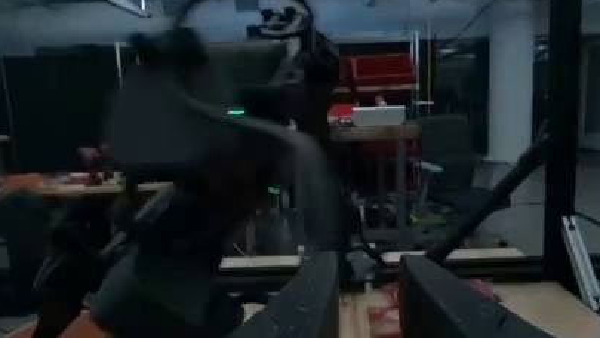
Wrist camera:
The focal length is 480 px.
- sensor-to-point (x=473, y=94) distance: 16.2 feet
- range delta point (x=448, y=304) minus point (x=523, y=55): -15.9 feet
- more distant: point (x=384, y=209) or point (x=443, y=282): Point (x=384, y=209)
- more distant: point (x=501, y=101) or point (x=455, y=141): Point (x=501, y=101)
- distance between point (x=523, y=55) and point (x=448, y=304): 18.1 feet
